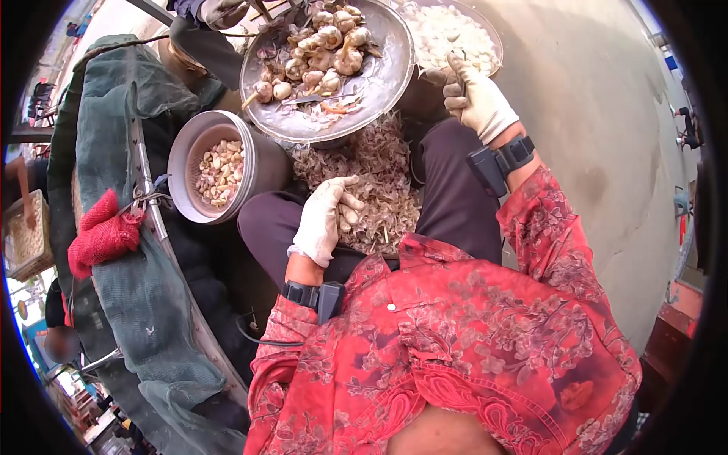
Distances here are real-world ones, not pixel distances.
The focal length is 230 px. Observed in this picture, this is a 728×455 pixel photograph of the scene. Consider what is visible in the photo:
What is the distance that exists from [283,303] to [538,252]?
1.247 ft

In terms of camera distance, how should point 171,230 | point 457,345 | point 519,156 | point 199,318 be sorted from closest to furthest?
point 457,345 → point 519,156 → point 199,318 → point 171,230

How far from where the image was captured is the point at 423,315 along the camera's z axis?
25.3 cm

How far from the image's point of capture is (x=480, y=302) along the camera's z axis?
230 mm

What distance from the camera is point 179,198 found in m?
0.547

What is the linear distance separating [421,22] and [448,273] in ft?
1.961

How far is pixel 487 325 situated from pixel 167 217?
26.65 inches

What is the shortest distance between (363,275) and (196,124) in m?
0.616

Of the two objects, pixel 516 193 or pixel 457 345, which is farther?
pixel 516 193

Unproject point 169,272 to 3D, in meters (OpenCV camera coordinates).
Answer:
(-0.394, 0.116, 0.360)

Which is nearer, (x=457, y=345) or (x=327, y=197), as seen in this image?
(x=457, y=345)

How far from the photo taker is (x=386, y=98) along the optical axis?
0.419 meters

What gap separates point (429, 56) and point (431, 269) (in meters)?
0.484

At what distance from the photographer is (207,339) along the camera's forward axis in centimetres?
38.5

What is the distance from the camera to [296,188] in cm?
82.9

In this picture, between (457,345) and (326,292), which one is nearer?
(457,345)

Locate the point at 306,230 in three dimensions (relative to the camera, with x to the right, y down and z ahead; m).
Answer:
(-0.076, 0.020, 0.340)

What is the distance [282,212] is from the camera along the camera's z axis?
0.420 meters

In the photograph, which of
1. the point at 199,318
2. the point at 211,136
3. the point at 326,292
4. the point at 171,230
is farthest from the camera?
the point at 211,136

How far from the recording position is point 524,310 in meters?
0.179

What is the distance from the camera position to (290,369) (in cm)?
24.6

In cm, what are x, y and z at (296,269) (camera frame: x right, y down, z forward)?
(-9.0, 7.7, 33.1)

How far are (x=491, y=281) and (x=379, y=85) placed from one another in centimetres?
41.8
